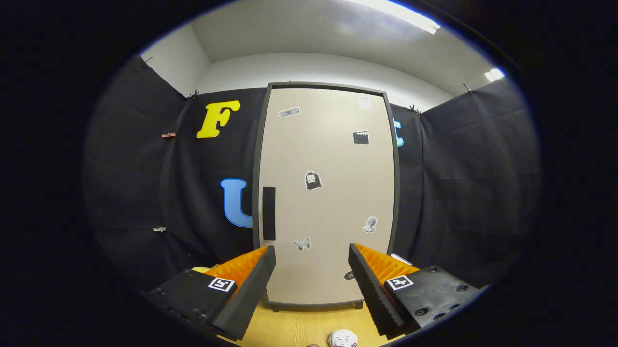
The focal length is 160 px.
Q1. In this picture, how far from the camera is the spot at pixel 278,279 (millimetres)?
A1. Roughly 355 millimetres.

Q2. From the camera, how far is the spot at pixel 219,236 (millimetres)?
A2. Roughly 735 millimetres.

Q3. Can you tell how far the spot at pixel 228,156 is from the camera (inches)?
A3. Roughly 31.0 inches.

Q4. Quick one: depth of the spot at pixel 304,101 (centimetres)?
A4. Roughly 38.6 centimetres.

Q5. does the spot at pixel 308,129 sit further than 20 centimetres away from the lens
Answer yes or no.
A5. Yes.

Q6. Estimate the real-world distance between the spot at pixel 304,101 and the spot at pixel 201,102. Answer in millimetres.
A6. Roughly 953 millimetres.

